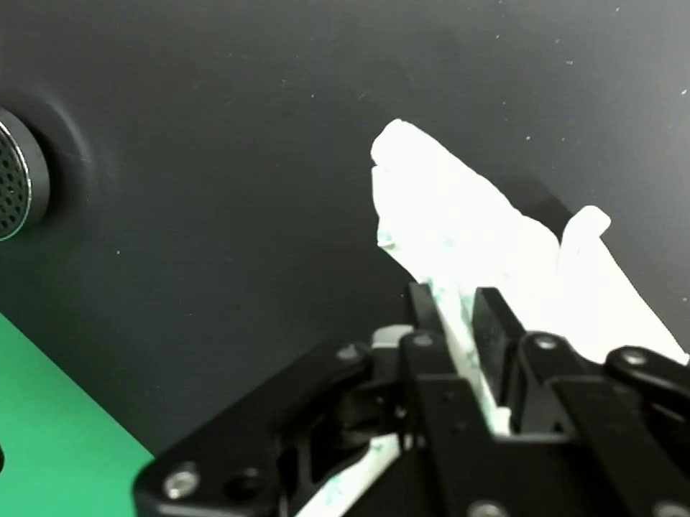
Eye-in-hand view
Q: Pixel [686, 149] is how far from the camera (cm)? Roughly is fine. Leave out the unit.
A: 25
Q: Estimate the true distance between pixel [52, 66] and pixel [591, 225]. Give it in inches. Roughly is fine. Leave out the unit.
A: 13
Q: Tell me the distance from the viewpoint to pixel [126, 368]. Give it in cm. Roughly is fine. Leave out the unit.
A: 41
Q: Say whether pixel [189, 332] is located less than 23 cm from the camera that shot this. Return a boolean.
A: False
